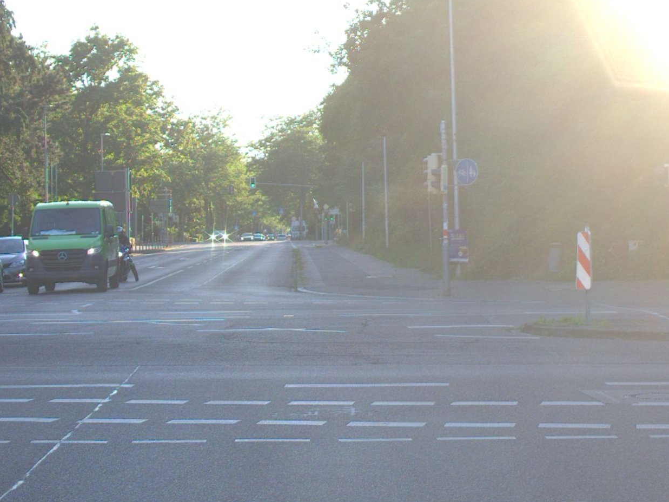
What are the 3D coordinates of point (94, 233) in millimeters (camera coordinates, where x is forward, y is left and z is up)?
(46475, 6025, 418)

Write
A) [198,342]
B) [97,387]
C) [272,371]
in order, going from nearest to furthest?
[97,387] → [272,371] → [198,342]

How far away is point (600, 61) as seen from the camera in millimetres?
43874

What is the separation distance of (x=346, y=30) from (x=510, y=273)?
967cm

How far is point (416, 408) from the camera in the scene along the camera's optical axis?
50.4 ft

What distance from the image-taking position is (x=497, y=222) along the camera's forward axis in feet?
165

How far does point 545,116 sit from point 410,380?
31.3 meters

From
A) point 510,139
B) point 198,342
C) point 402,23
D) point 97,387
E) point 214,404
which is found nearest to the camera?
point 214,404

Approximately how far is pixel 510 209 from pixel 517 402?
3214 centimetres

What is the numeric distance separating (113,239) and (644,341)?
81.8 feet

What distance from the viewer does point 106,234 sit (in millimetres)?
46611

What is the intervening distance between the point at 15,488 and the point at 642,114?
33.7 metres

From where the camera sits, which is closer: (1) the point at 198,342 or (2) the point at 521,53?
(1) the point at 198,342

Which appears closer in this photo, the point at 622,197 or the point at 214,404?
the point at 214,404

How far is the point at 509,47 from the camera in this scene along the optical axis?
2067 inches

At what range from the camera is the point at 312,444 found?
13.0 meters

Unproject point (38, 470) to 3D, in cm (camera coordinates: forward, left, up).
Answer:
(1166, 186, -137)

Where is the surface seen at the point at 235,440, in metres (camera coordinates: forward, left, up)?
(13.22, 0.71, -1.34)

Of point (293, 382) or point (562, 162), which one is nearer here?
point (293, 382)

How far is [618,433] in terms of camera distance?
1351cm

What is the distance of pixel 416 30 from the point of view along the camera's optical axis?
5680 centimetres

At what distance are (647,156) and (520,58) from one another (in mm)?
10400

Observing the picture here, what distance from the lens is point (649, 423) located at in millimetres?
14152
